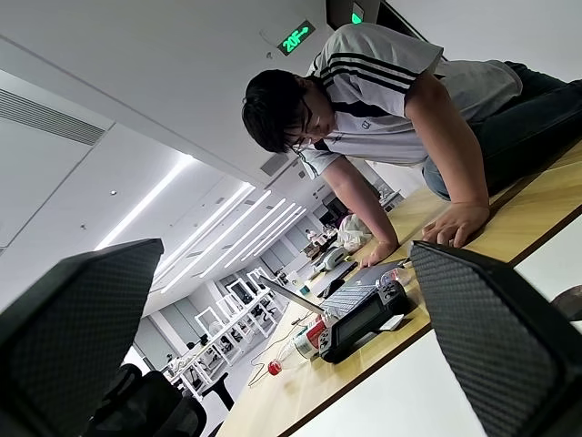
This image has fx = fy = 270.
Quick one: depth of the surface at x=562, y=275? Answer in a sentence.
From where the picture was taken, the surface at x=562, y=275 is about 28.9 centimetres away.
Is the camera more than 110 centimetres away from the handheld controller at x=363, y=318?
No.
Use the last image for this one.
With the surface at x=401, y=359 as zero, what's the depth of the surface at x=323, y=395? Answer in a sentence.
The camera's distance to the surface at x=323, y=395 is greater than its distance to the surface at x=401, y=359 by 7.8 centimetres.
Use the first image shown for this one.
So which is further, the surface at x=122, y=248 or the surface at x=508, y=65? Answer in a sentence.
Ranking the surface at x=122, y=248 and the surface at x=508, y=65 by depth, the farther comes out as the surface at x=508, y=65.
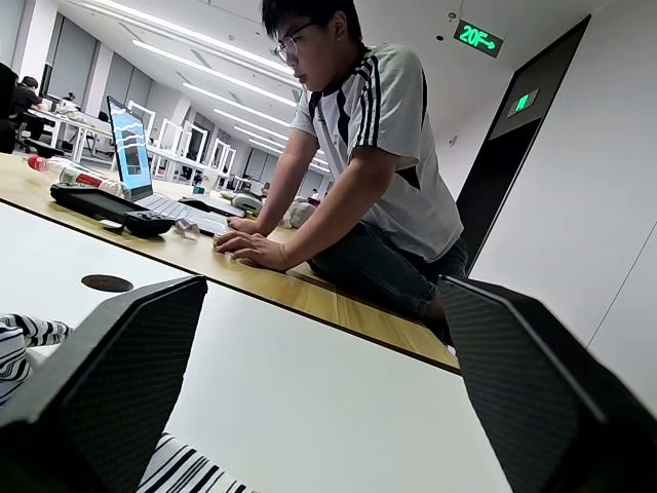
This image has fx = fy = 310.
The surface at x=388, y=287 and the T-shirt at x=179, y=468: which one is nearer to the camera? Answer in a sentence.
Weighing the surface at x=388, y=287 against the T-shirt at x=179, y=468 for camera distance, the nearer is the T-shirt at x=179, y=468.
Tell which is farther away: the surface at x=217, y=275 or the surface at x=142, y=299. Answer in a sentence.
Of the surface at x=217, y=275 and the surface at x=142, y=299, the one farther from the camera is the surface at x=217, y=275.
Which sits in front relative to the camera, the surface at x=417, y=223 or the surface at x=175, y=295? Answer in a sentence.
Looking at the surface at x=417, y=223 and the surface at x=175, y=295, the camera sits closer to the surface at x=175, y=295.
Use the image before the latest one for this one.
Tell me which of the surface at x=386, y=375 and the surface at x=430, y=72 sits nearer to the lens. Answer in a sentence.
In the depth comparison of the surface at x=386, y=375 and the surface at x=430, y=72, the closer one is the surface at x=386, y=375.
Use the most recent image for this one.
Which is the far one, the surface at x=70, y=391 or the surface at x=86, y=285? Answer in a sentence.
Comparing how far the surface at x=70, y=391 and the surface at x=86, y=285 are from the camera, the farther is the surface at x=86, y=285.
